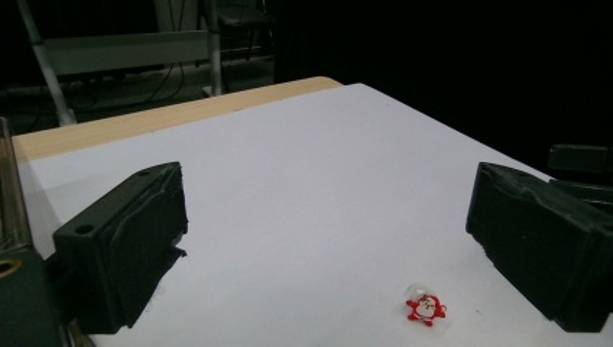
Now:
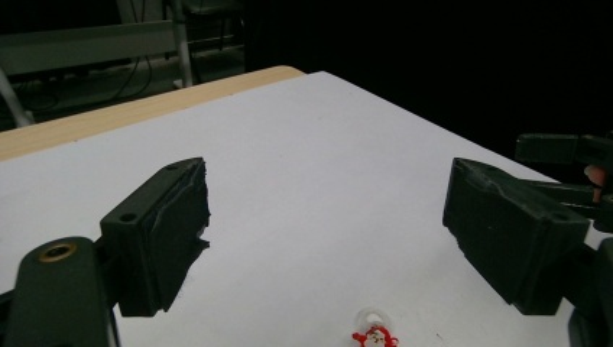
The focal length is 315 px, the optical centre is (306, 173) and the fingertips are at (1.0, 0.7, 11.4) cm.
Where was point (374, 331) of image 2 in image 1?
[426, 299]
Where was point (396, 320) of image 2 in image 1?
[440, 295]
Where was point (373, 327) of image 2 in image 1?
[425, 295]
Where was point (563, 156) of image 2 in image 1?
[593, 166]
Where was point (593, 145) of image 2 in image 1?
out of view
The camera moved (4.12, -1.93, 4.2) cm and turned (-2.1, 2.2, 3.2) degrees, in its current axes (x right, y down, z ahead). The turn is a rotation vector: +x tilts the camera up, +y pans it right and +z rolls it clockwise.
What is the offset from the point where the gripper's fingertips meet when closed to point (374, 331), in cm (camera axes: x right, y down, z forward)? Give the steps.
In image 1: (426, 299)
Lens distortion: small
Without the rotation = (426, 299) rotated by (2.1, -2.2, -3.2) degrees = (417, 278)
Disparity in y = 278 - 331 = -53 px
Pixels from centre = 278 - 173 = 105 px
Depth = (focal length · move down - pixels from centre · move ahead) / disparity = (315 · (-1.93) - 105 · 4.2) / (-53) = (-607.95 - 441) / (-53) = -1048.95 / (-53) = 19.8 cm
Right of the camera = (x - centre x) · depth / focal length = (374 - 306) · 19.8 / 315 = 4.3 cm
Down from the camera = (y - centre y) · depth / focal length = (331 - 173) · 19.8 / 315 = 9.9 cm
From the fingertips = (right, down, depth) - fingertips = (4.3, 9.9, 19.8) - (1.0, 0.7, 11.4) = (3.3, 9.2, 8.4) cm
If I closed now, would that point be between the fingertips? no
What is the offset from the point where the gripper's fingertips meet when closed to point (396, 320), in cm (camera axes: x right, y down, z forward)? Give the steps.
In image 1: (440, 295)
Lens distortion: small
Without the rotation = (440, 295) rotated by (2.1, -2.2, -3.2) degrees = (430, 273)
Disparity in y = 273 - 320 = -47 px
Pixels from centre = 273 - 173 = 100 px
Depth = (focal length · move down - pixels from centre · move ahead) / disparity = (315 · (-1.93) - 100 · 4.2) / (-47) = (-607.95 - 420) / (-47) = -1027.95 / (-47) = 21.9 cm
Right of the camera = (x - centre x) · depth / focal length = (396 - 306) · 21.9 / 315 = 6.3 cm
Down from the camera = (y - centre y) · depth / focal length = (320 - 173) · 21.9 / 315 = 10.2 cm
From the fingertips = (right, down, depth) - fingertips = (6.3, 10.2, 21.9) - (1.0, 0.7, 11.4) = (5.3, 9.5, 10.5) cm
If I closed now, would that point be between the fingertips? no
